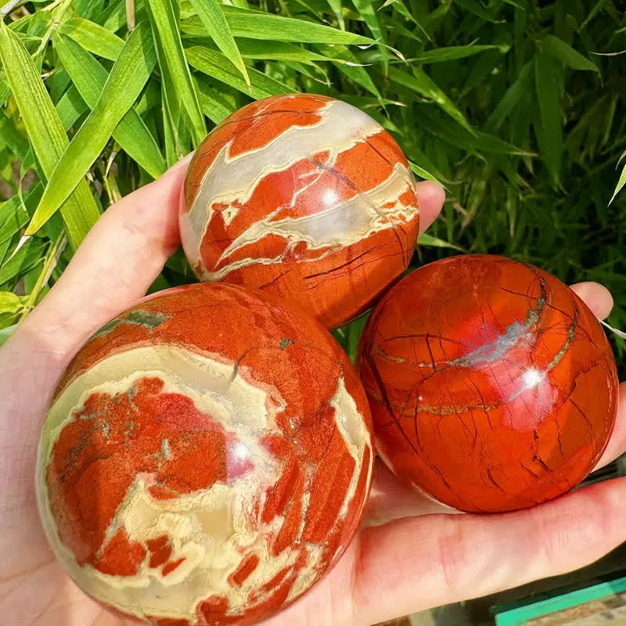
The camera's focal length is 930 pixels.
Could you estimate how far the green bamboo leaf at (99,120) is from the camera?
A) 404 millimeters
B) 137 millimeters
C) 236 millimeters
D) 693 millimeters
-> C
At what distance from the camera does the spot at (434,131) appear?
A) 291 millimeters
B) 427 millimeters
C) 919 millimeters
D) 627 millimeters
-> A
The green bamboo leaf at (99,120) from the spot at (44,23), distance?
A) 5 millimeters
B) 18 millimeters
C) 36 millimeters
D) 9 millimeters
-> C
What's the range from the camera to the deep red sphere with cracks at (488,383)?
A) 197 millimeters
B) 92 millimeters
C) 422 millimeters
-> A
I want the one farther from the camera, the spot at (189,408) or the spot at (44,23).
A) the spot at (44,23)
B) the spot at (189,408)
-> A
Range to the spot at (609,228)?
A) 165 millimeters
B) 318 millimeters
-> B
